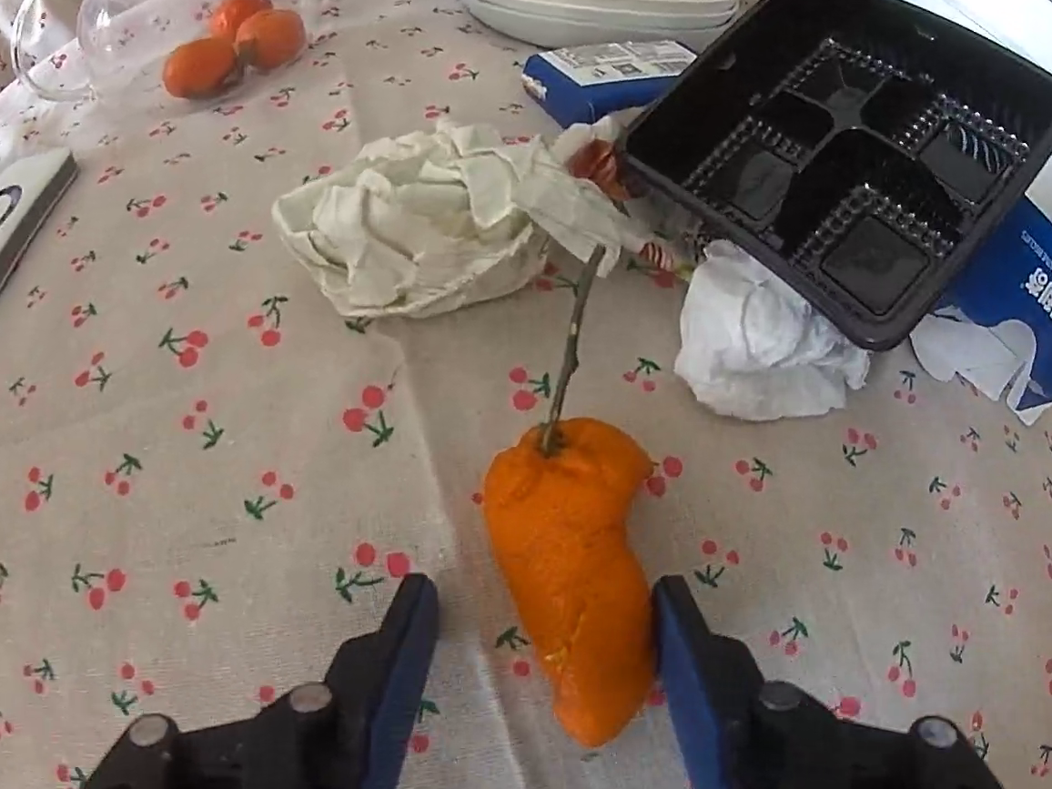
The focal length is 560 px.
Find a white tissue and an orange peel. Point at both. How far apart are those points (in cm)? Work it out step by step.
White tissue: pixel (758, 343), depth: about 14.2 cm
Orange peel: pixel (571, 580), depth: about 10.6 cm
Offset across the image: about 7.6 cm
Depth offset = 14.2 - 10.6 = 3.6 cm
Total distance = sqrt(offset across the image^2 + depth offset^2) = sqrt(7.6^2 + 3.6^2) = 8.4 cm
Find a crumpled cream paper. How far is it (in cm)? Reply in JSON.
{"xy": [420, 235], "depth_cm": 12.5}
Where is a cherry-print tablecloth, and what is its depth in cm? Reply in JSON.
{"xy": [201, 444], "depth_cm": 13.1}
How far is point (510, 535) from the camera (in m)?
0.115
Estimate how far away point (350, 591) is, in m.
0.122
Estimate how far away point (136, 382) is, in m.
0.135
